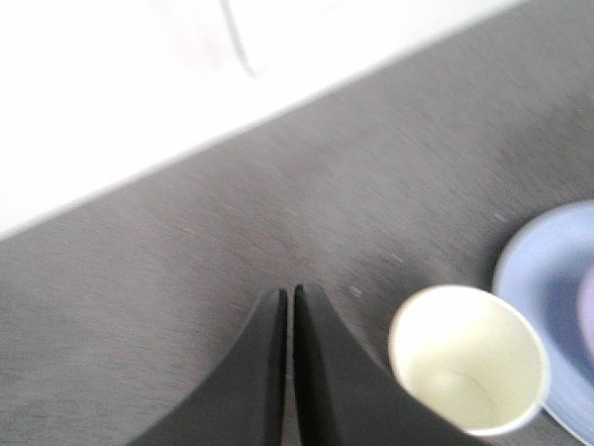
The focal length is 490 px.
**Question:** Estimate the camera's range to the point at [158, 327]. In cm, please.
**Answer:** 47 centimeters.

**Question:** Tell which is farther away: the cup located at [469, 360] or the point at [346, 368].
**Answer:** The cup located at [469, 360].

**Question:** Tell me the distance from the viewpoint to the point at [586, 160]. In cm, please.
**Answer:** 50 centimeters.

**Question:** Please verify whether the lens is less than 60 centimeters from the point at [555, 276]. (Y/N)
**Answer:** Y.

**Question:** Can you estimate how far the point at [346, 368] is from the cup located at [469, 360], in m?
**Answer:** 0.31 meters.

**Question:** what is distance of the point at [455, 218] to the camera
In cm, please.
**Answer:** 49 centimeters.

